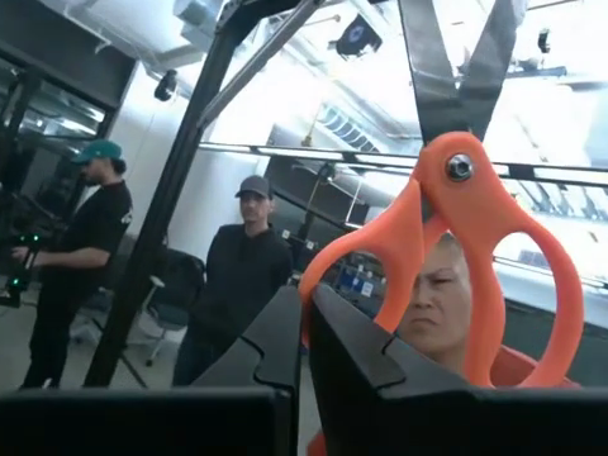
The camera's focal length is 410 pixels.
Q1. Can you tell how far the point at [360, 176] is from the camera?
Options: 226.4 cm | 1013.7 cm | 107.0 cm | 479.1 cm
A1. 479.1 cm

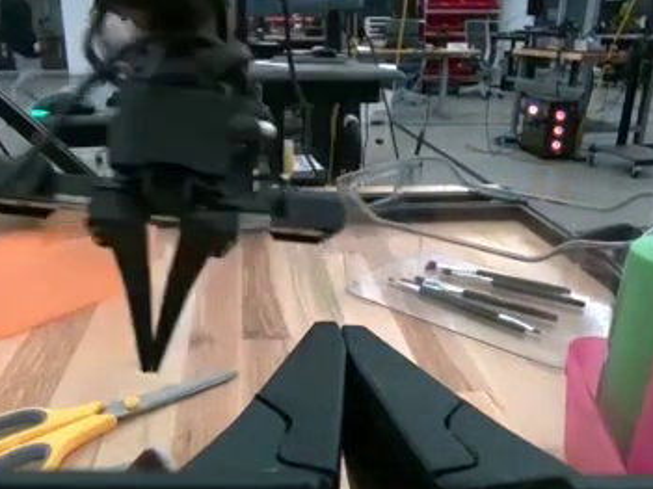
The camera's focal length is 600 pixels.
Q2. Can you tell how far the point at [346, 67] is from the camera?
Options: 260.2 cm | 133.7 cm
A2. 133.7 cm

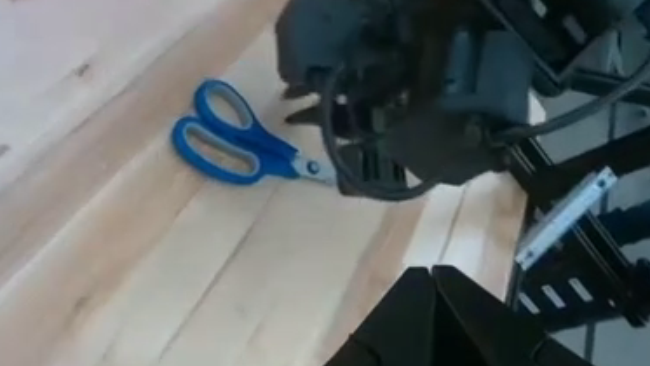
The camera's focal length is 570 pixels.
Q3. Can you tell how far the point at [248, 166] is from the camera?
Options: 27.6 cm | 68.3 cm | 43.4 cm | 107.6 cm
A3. 43.4 cm

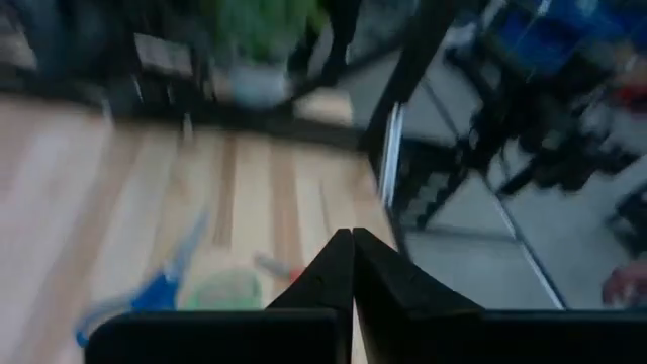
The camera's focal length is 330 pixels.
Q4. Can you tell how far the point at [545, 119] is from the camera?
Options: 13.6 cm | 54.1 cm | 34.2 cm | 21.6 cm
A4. 54.1 cm

